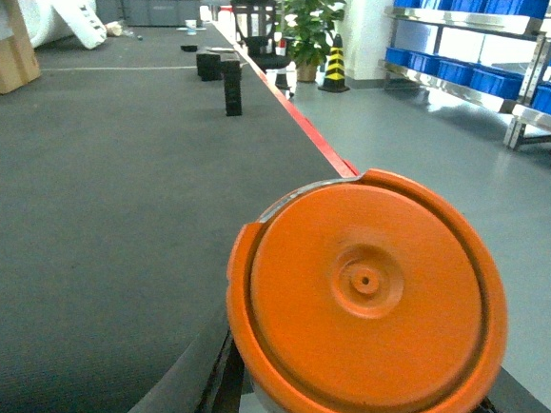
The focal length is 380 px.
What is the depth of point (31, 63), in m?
1.233
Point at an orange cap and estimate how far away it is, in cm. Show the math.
Pixel: (366, 299)
Opposite edges: (227, 301), (504, 301)
Size in the image = 504 - 227 = 277 px
Actual size ≈ 4.9 cm
Distance = focal length · actual size / size in the image = 380 · 4.9 / 277 = 6.7 cm
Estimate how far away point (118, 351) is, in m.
0.352
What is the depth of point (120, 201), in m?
0.577
